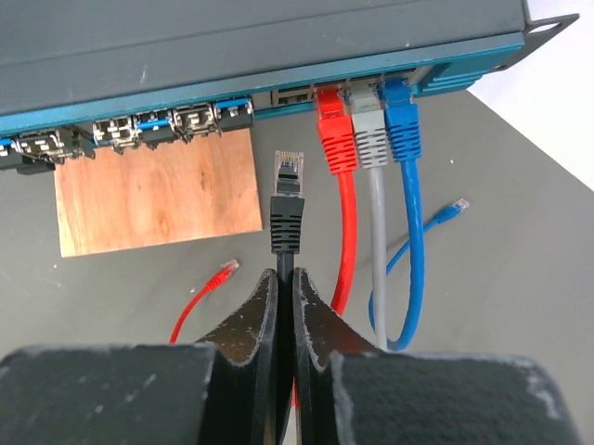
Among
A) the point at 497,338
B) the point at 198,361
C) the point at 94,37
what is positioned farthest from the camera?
the point at 497,338

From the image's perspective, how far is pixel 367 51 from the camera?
12.6 centimetres

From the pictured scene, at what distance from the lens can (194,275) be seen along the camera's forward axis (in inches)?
16.26

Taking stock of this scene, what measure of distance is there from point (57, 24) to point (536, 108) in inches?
20.05

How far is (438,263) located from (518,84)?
0.248 metres

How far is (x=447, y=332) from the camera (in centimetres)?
42.8

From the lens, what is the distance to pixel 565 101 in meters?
0.450

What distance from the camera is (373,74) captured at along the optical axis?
0.143 metres

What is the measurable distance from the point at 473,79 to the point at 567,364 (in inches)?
17.32

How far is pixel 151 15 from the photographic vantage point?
0.122 meters

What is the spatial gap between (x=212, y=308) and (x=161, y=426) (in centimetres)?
39.7

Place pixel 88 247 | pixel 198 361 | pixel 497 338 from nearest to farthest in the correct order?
1. pixel 198 361
2. pixel 88 247
3. pixel 497 338

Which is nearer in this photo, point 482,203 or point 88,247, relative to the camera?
point 88,247

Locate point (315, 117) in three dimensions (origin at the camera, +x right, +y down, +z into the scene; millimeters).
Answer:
(22, -129, 435)

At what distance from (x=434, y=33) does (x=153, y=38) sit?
0.098m

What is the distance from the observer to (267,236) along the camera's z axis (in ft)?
1.385

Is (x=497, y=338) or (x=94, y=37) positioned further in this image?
(x=497, y=338)

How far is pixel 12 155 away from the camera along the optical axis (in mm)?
130

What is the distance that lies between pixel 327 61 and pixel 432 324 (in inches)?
14.95

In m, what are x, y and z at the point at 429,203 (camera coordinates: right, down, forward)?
(0.159, -0.026, 0.437)

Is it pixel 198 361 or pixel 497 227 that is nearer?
pixel 198 361

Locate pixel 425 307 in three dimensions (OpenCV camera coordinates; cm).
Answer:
(15.2, 9.7, 42.9)

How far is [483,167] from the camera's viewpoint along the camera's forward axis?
444 millimetres
